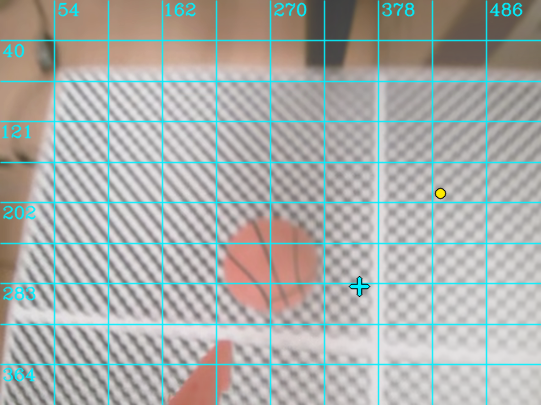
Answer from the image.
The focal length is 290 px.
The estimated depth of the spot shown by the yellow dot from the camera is 210 mm.
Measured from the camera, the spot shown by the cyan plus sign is 204 mm away.
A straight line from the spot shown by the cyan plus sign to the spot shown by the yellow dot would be 88 mm long.
